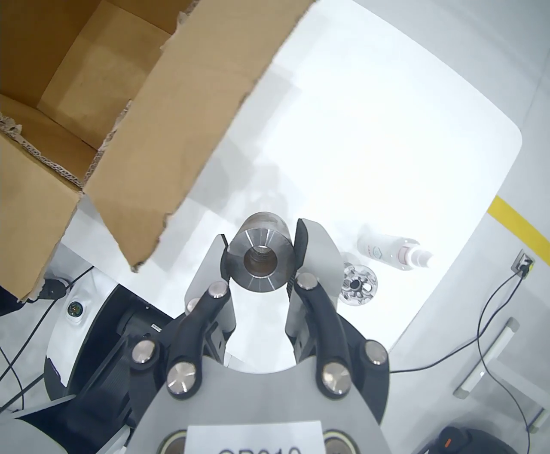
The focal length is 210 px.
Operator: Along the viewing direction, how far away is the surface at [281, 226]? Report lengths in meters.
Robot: 0.124
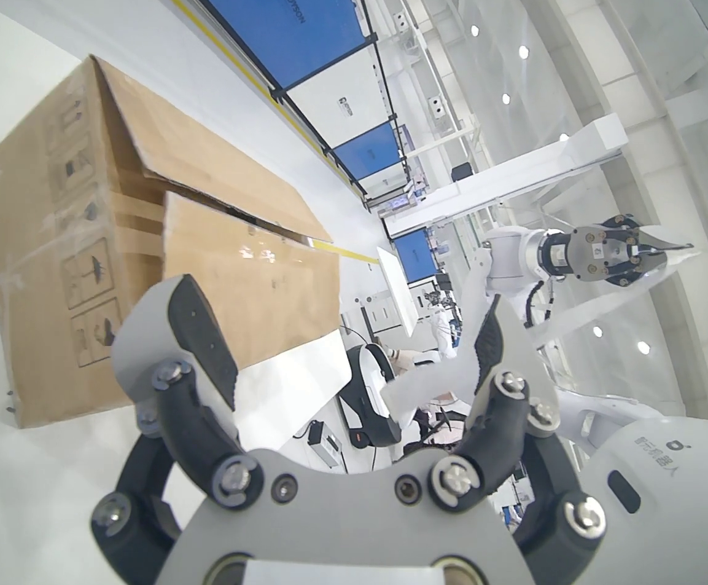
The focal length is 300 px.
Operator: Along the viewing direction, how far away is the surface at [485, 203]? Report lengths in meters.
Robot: 5.985
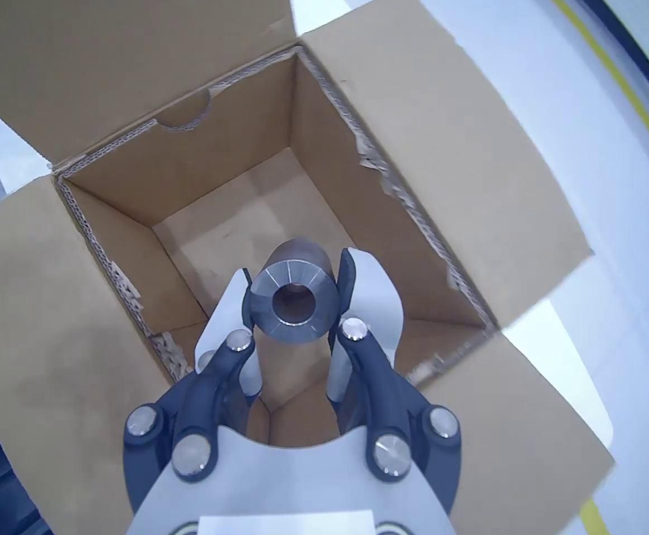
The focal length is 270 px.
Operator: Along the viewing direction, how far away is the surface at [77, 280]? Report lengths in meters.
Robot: 0.173
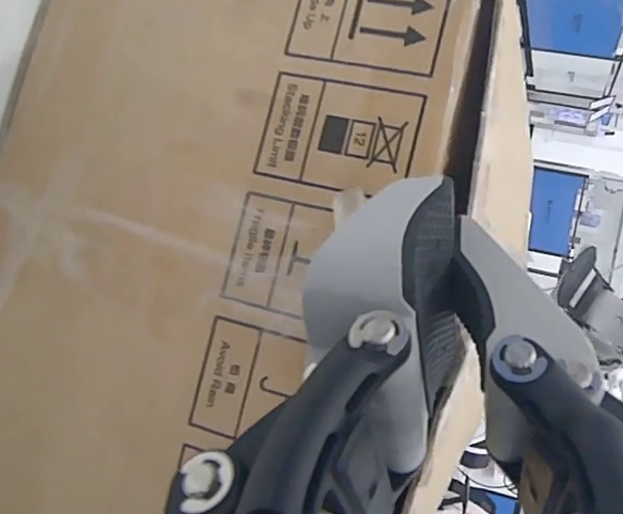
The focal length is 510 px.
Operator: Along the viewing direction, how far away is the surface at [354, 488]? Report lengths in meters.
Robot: 0.085
